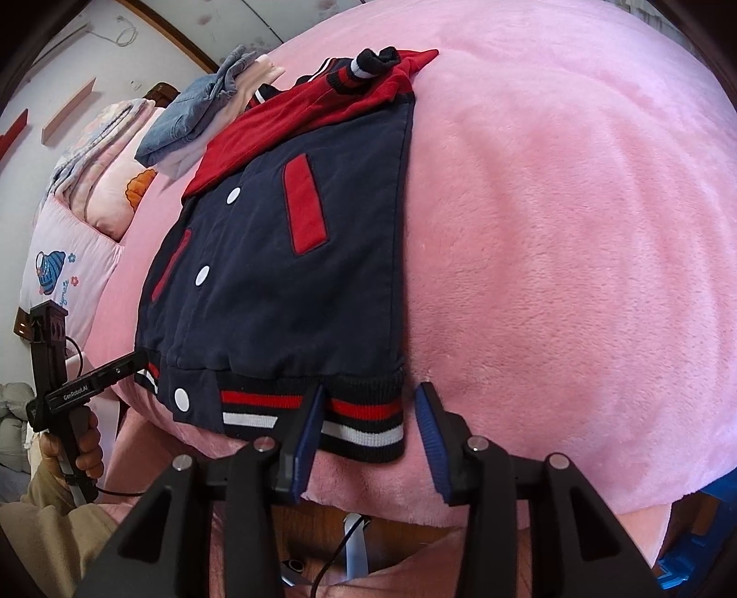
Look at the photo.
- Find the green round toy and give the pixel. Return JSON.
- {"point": null}
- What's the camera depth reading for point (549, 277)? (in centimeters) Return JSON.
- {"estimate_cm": 8.8}
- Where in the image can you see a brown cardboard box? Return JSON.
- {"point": null}
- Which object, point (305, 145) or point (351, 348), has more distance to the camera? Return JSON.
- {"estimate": "point (305, 145)"}
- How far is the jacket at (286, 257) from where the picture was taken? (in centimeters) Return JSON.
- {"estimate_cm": 13.4}
